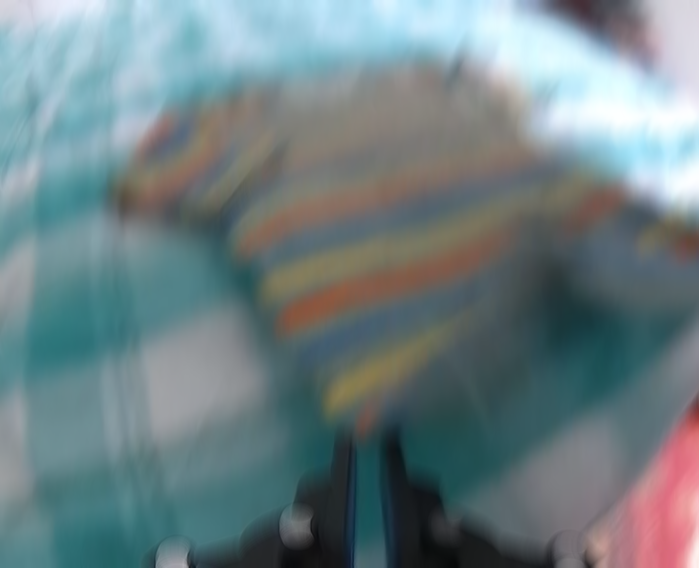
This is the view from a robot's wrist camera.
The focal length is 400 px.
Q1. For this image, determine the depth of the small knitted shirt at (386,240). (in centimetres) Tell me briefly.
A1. 28.9 centimetres from the camera.

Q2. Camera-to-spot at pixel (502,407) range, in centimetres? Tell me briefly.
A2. It's roughly 21.4 centimetres from the lens.

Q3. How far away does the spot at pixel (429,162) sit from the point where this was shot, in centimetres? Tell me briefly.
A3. It's about 37.2 centimetres away.

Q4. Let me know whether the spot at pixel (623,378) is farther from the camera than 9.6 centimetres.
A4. yes

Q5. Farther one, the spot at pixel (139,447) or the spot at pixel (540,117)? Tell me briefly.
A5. Looks like the spot at pixel (540,117).

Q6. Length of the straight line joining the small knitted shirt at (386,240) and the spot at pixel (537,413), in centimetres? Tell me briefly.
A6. Looks like 15.9 centimetres.

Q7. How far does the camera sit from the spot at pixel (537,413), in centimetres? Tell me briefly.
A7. Depth: 21.3 centimetres.

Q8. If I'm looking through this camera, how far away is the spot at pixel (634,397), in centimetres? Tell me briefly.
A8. I'd say 22.1 centimetres.

